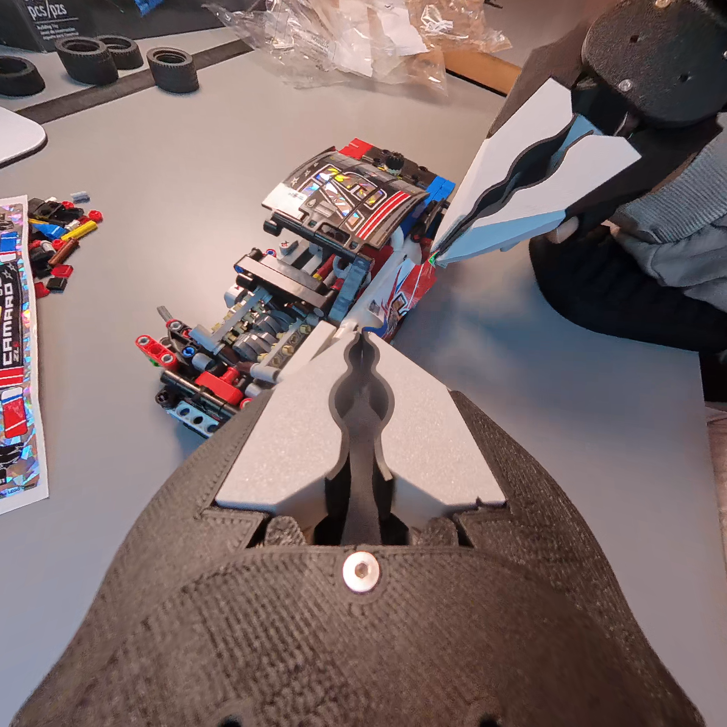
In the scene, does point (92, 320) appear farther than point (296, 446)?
Yes

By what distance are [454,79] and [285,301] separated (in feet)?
1.772

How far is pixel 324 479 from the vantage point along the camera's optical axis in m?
0.069

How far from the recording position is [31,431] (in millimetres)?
147

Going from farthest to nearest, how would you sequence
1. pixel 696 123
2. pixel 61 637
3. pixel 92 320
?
1. pixel 92 320
2. pixel 696 123
3. pixel 61 637

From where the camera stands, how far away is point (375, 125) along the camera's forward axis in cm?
35.9

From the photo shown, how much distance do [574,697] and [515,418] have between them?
0.175 m

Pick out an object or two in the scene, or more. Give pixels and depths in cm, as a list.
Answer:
- wheel-less Lego race car (346, 204): 15.3 cm

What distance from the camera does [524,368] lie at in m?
0.220

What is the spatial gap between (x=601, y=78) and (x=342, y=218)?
143 mm

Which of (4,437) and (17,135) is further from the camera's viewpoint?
(17,135)

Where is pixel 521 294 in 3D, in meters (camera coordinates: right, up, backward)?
(0.134, 0.058, -0.258)

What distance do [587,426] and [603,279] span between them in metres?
0.129

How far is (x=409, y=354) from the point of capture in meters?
0.210

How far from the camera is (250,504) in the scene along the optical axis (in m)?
0.064

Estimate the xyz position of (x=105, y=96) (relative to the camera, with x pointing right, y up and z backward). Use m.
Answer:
(-0.251, 0.260, -0.297)

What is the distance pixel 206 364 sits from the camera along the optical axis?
0.473 ft

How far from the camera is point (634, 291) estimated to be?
0.820 feet
